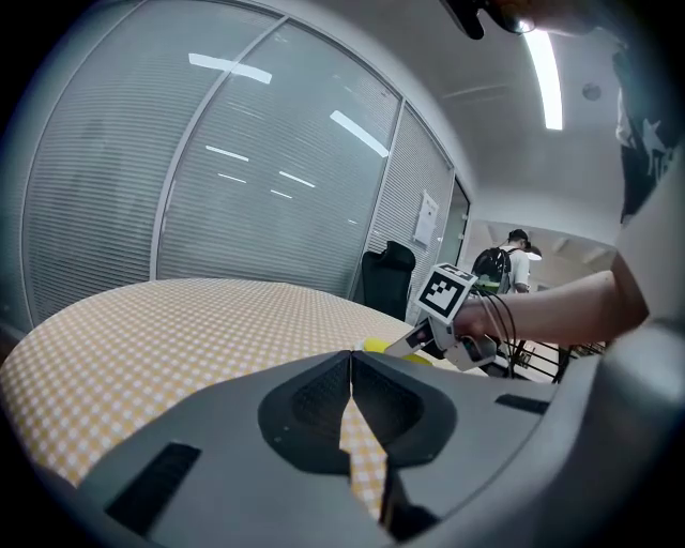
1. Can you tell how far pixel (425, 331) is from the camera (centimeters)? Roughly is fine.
Its depth is about 24 centimeters.
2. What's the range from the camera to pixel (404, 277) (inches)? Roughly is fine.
About 45 inches.
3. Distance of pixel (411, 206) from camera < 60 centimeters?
no
